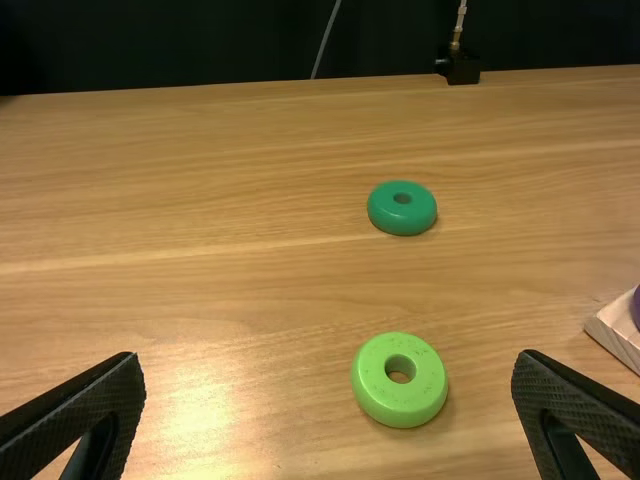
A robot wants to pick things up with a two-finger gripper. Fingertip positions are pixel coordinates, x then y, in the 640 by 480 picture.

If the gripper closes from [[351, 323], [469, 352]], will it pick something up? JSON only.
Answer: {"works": false, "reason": "slips"}

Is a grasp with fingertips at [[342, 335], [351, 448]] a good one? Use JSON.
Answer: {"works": false, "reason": "slips"}

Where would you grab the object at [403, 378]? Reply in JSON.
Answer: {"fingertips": [[335, 364], [462, 407]]}

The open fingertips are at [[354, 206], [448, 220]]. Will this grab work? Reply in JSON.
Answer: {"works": true}

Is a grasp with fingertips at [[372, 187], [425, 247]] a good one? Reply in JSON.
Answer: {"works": true}

